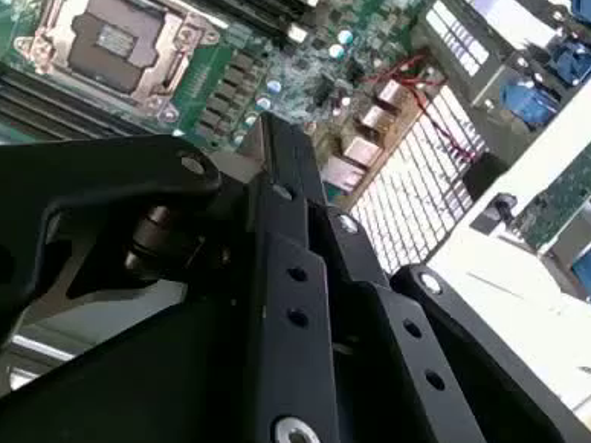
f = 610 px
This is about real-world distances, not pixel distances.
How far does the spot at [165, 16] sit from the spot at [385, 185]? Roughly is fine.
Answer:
The distance is about 6 inches.
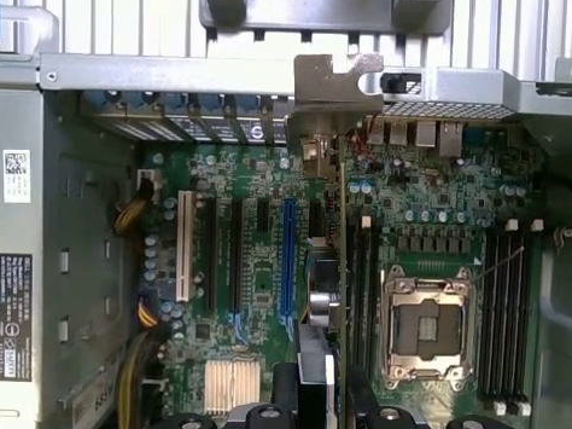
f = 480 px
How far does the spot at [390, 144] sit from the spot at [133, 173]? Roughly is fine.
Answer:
The distance is about 8 inches.
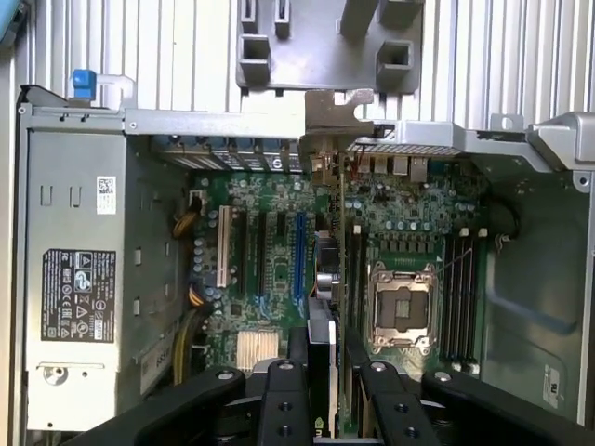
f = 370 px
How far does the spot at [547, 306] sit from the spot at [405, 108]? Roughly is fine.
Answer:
The distance is about 10 inches.
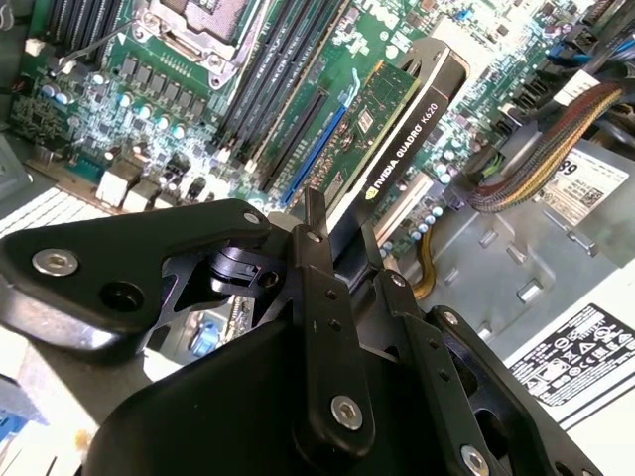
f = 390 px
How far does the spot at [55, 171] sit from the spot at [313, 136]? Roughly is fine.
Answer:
The distance is about 8 inches.
